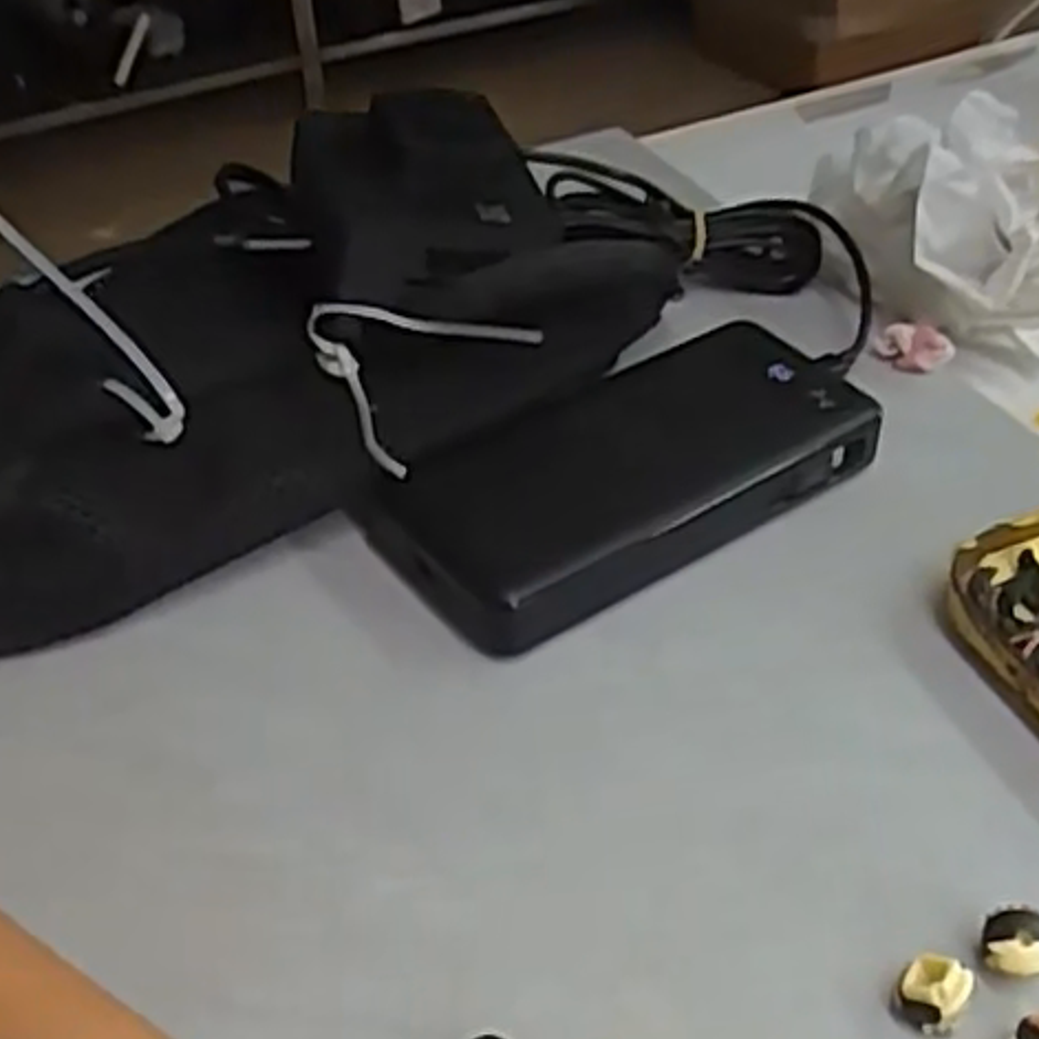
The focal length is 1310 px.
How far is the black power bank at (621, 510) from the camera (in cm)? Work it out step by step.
Edges: (416, 592), (846, 377)
True span ≈ 15.5 cm
Span in the image = sqrt((846 - 416)^2 + (592 - 377)^2) = 481 px
Distance = focal length * true span / span in the image = 1310 * 15.5 / 481 = 42.2 cm
